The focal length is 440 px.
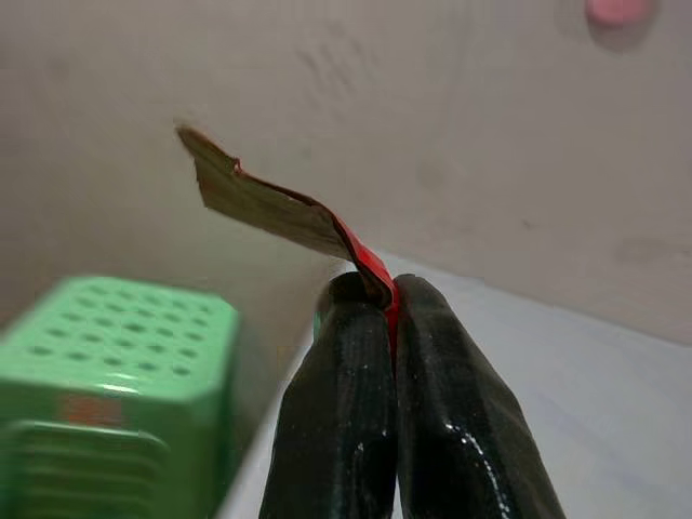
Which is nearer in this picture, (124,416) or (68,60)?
(124,416)

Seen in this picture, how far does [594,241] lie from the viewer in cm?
78.4

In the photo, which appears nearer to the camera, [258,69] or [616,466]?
[616,466]

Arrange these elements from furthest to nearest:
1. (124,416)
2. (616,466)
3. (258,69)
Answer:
(258,69) → (124,416) → (616,466)

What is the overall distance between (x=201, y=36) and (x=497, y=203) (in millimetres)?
579

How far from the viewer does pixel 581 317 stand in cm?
79.3

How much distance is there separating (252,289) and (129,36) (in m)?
0.475

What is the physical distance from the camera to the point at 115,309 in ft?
2.012

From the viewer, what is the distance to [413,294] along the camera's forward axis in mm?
82

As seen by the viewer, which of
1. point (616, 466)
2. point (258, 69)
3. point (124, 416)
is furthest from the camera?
point (258, 69)

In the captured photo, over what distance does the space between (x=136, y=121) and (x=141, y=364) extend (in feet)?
1.458

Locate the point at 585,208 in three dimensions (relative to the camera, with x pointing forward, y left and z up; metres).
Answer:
(0.775, -0.416, 0.094)

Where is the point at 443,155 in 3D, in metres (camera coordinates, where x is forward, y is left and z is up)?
(0.761, -0.162, 0.183)

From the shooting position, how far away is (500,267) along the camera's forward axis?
807 mm

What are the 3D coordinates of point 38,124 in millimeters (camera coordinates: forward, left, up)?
(767, 550, 240)

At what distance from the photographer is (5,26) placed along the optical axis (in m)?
0.743

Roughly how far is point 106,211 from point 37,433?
431 mm

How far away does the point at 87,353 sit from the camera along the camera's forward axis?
51.6cm

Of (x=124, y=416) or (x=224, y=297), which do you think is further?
(x=224, y=297)

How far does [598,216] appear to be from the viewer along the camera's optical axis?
77.6cm

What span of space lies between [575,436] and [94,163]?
32.39 inches

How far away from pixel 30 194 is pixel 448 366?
0.958 m

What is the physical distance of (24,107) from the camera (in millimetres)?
764
